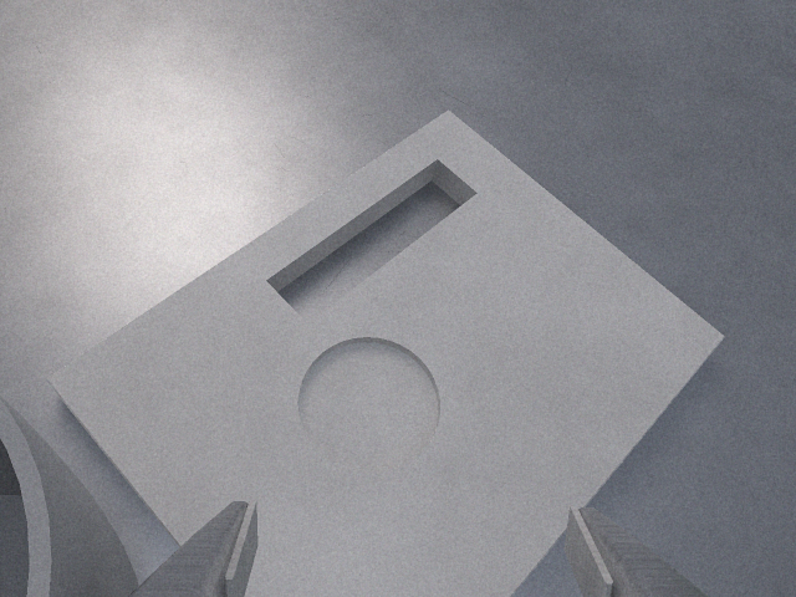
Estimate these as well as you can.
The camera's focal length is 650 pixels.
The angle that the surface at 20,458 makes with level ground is 0°.
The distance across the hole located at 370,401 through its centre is 4.4 cm.
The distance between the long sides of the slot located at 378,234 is 2.1 cm.
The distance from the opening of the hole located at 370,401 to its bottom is 0.4 cm.
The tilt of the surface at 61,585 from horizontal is 89°.
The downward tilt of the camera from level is 60°.
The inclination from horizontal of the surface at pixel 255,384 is 0°.
